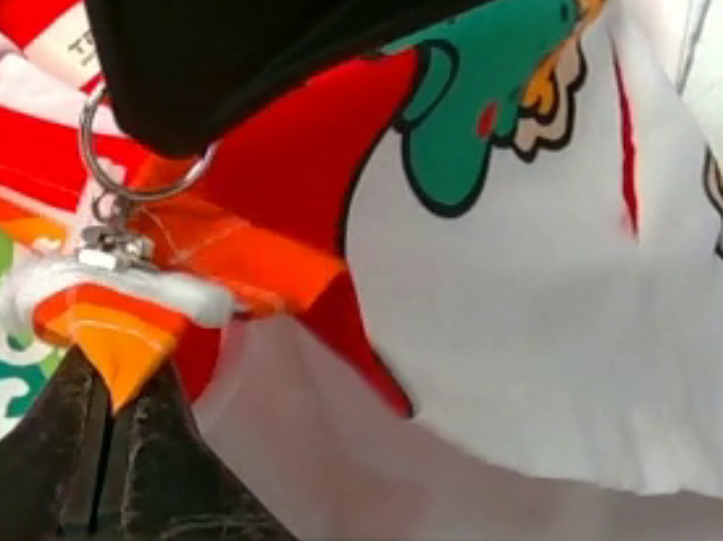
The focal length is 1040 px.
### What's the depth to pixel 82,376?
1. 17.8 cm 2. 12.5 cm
2

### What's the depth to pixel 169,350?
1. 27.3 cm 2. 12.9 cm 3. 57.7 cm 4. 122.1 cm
2

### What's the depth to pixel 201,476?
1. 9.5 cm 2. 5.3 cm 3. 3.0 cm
1

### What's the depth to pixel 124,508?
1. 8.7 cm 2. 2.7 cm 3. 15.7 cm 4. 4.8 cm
1

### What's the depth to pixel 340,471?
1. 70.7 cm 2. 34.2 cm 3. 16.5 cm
2

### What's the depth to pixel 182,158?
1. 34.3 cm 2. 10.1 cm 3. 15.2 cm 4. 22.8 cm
3

